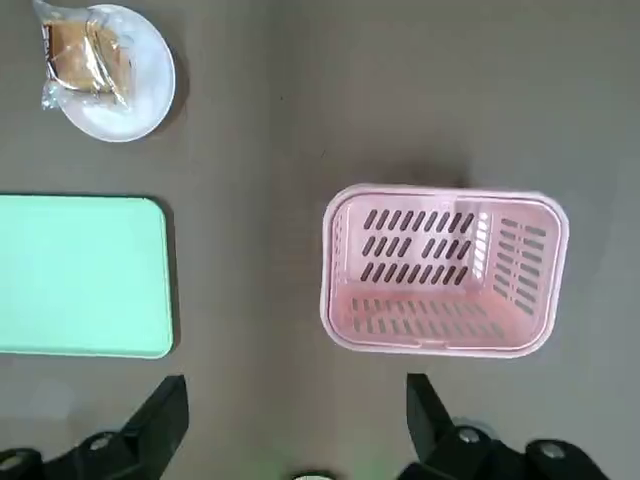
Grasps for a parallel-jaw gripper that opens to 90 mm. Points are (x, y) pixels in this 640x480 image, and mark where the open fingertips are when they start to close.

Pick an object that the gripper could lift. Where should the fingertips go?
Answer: [[435, 175], [439, 209]]

